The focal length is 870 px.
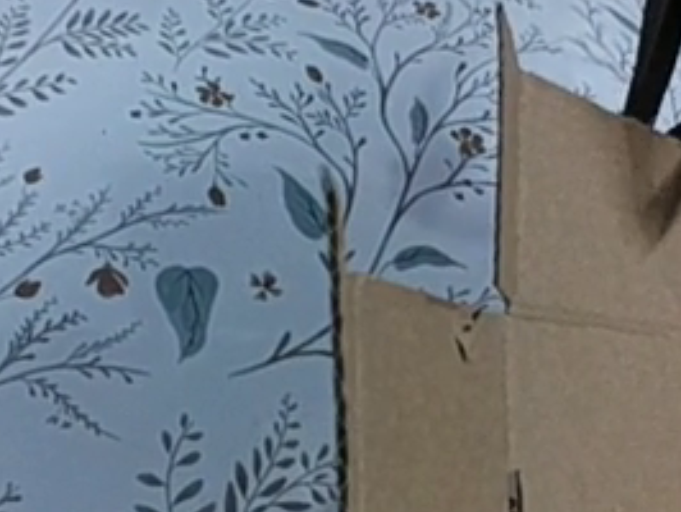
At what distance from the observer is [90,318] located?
0.245 metres

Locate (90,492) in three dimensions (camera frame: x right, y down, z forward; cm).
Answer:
(-6.5, 6.0, 21.3)

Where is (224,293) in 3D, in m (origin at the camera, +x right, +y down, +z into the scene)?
(-0.036, 0.011, 0.267)

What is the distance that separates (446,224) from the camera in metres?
0.319

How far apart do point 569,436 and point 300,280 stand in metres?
0.110

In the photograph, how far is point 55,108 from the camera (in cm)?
29.0

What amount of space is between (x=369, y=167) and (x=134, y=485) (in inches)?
6.09

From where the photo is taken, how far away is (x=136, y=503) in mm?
215

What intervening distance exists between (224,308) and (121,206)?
0.159ft

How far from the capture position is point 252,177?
30.0cm

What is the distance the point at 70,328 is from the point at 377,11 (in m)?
0.222

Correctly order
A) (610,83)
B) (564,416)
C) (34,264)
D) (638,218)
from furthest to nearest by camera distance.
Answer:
1. (610,83)
2. (34,264)
3. (638,218)
4. (564,416)

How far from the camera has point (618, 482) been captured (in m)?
0.209

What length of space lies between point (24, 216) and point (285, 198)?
0.089 metres

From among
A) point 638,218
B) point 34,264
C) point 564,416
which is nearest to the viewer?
point 564,416

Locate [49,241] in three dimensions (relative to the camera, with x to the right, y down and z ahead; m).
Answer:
(-0.088, -0.005, 0.256)

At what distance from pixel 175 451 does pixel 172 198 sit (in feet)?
0.298

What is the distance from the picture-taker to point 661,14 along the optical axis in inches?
9.58

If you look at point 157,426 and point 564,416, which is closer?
point 564,416

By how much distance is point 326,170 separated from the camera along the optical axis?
0.315 m

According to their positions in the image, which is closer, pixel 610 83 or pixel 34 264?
pixel 34 264

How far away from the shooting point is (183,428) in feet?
0.767
